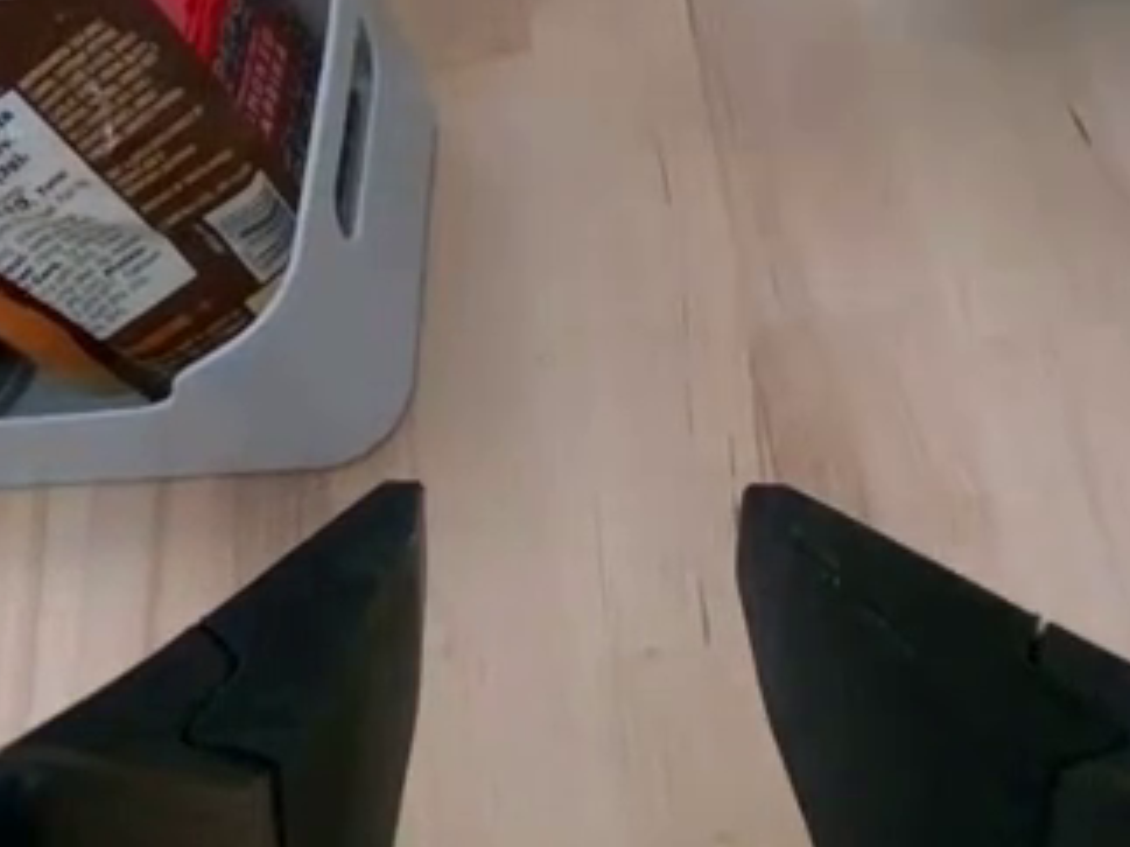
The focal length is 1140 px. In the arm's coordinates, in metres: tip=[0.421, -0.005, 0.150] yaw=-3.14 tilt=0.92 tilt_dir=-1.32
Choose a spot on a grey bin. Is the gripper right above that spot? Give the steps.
Grey bin: at (302, 372)
Going straight down, the gripper lands at: (766, 792)
Offset right in the picture ≈ -0.082 m
Offset up in the picture ≈ 0.081 m
Picture right, in the arm's axes = (cos(yaw), sin(yaw)) = (cos(-3.14), sin(-3.14)) = (-1.000, -0.002)
Picture up, in the arm's axes = (-sin(yaw), cos(yaw)) = (0.002, -1.000)
Move = offset right × picture right + offset up × picture up = -0.082 × (-1.000, -0.002) + 0.081 × (0.002, -1.000) = (0.082, -0.081) m
New position = tip + move = (0.421, -0.005) + (0.082, -0.081) = (0.503, -0.086) m
Distance to move = √(0.082² + (-0.081)²) = 0.115 m
Lined up (within 0.02 m)? 0.115 ≥ 0.02, so no
